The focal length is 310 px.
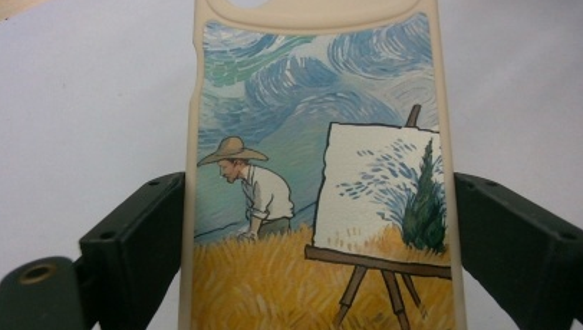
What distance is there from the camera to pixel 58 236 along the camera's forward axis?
0.171 metres

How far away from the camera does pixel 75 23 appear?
27.1 centimetres

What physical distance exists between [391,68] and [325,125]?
0.082 feet

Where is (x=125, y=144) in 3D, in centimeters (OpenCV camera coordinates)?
(-10.7, -1.3, 20.1)

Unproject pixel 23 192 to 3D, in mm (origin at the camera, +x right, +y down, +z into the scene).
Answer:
(-161, 17, 186)

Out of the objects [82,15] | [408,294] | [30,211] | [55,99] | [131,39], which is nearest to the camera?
[408,294]

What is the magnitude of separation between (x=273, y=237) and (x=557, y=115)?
209 millimetres

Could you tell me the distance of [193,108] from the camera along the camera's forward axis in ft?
0.285

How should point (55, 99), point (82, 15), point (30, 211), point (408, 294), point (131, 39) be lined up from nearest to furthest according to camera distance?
point (408, 294), point (30, 211), point (55, 99), point (131, 39), point (82, 15)

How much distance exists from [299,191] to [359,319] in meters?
0.034

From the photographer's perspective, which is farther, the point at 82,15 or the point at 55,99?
the point at 82,15

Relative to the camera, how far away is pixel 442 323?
7.6 cm

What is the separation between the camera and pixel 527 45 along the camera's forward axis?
223 millimetres

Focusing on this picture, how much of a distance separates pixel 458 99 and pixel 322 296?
0.588 ft

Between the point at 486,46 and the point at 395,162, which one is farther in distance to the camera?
the point at 486,46

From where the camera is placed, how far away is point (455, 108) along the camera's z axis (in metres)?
0.199

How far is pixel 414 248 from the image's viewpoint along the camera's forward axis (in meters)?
0.077

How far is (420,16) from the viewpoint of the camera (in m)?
0.090

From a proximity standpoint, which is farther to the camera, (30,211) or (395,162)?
(30,211)

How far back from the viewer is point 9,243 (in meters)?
0.170

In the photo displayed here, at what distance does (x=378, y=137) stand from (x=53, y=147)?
0.215m

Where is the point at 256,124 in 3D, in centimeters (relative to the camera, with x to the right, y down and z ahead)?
(-1.0, -1.1, 8.5)

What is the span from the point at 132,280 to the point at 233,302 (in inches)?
0.96
